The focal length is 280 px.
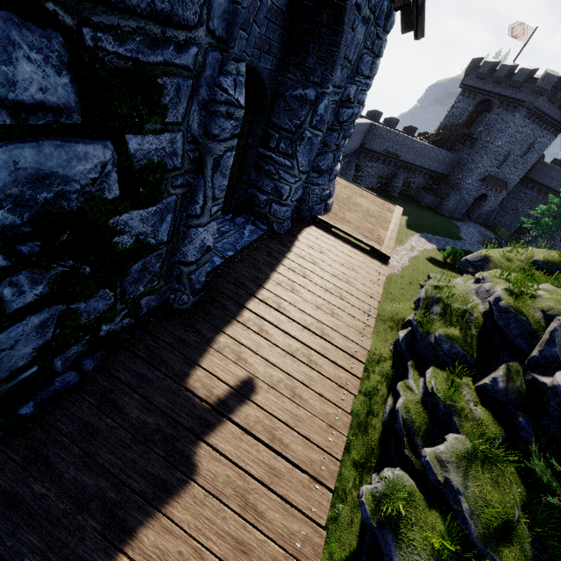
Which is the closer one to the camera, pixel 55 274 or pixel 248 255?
pixel 55 274

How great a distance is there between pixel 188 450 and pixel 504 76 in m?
48.7

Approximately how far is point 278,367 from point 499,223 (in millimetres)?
56993

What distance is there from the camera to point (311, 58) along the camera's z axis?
4766 mm

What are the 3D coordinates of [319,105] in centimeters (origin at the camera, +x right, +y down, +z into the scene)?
(71, -318, 509)

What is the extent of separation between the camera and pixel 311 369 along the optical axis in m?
3.98

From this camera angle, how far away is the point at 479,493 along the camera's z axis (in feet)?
22.0

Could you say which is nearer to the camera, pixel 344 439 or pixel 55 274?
pixel 55 274

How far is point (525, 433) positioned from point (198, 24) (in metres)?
11.5

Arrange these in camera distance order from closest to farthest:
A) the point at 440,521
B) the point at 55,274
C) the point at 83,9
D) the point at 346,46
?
the point at 83,9 → the point at 55,274 → the point at 346,46 → the point at 440,521

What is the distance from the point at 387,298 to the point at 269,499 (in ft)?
51.1

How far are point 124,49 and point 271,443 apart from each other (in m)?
3.56

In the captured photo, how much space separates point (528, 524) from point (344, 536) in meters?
4.41

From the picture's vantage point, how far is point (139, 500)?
2.35 metres

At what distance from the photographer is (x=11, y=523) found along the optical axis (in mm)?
2025

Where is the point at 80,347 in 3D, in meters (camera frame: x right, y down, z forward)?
(-2.02, 0.68, 2.83)

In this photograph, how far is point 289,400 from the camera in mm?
3504

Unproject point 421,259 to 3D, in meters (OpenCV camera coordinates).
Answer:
(11.70, -1.79, 23.33)

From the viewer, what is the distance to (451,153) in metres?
37.3

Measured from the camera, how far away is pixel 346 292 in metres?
5.79

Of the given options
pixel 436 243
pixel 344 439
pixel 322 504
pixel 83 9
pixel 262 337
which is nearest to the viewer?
pixel 83 9

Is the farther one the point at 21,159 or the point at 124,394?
the point at 124,394

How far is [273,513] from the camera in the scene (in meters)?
2.59
